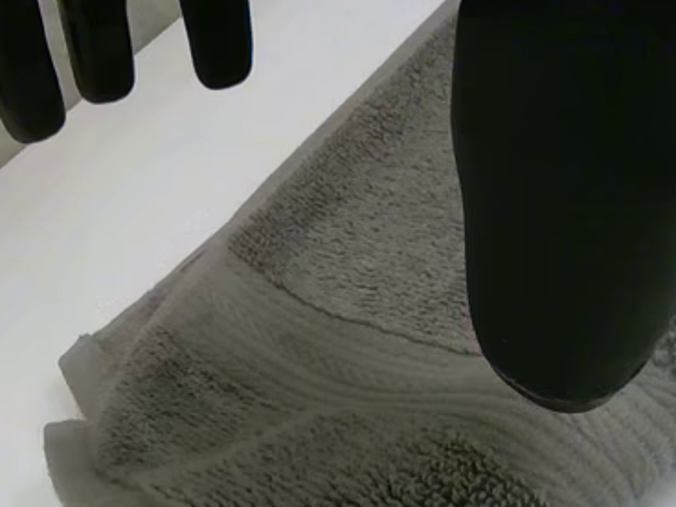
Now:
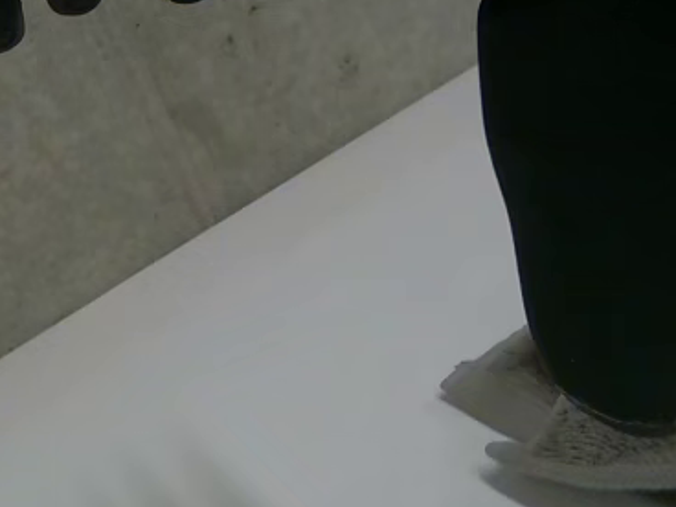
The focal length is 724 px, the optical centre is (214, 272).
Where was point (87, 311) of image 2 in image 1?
[12, 165]
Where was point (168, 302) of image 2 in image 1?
[93, 136]
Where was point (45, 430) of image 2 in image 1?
out of view
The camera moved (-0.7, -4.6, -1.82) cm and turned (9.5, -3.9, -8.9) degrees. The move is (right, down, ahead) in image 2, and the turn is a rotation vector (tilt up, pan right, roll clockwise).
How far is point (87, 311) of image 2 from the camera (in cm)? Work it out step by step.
Same point in image 1: (12, 165)
Lens distortion: small
Without the rotation = (12, 165) rotated by (-9.5, 3.9, 8.9) degrees = (76, 261)
Parallax in y = 261 − 311 = -50 px
Pixels from centre = 261 − 272 = -11 px
Depth = (focal length × move down − pixels from centre × move ahead) ÷ parallax = (724 × (-4.6) − (-11) × (-1.82)) ÷ (-50) = (-3330.4 − 20.02) ÷ (-50) = -3350.42 ÷ (-50) = 67.0 cm
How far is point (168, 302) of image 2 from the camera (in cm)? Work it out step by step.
Same point in image 1: (93, 136)
Lens distortion: small
Without the rotation = (93, 136) rotated by (-9.5, 3.9, 8.9) degrees = (158, 245)
Parallax in y = 245 − 302 = -57 px
Pixels from centre = 245 − 272 = -27 px
Depth = (focal length × move down − pixels from centre × move ahead) ÷ parallax = (724 × (-4.6) − (-27) × (-1.82)) ÷ (-57) = (-3330.4 − 49.14) ÷ (-57) = -3379.54 ÷ (-57) = 59.3 cm
